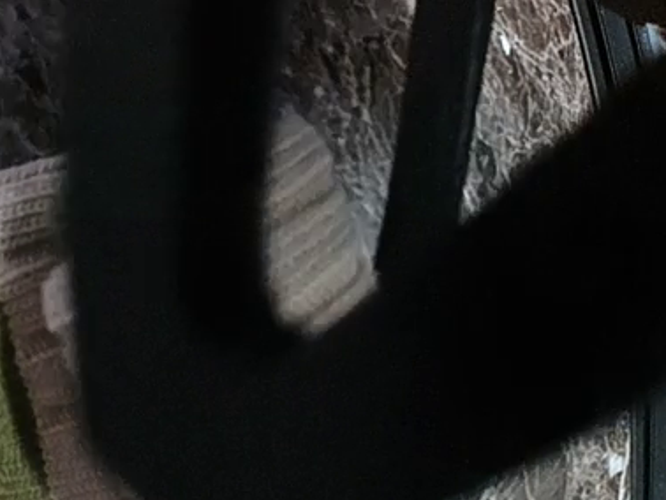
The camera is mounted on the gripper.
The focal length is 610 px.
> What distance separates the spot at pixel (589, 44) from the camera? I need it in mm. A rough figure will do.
Approx. 172 millimetres
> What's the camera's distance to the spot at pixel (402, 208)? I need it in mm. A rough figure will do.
Approx. 90 millimetres
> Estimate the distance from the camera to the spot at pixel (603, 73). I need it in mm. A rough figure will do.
Approx. 177 millimetres
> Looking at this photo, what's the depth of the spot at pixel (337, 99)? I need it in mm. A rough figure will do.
Approx. 110 millimetres
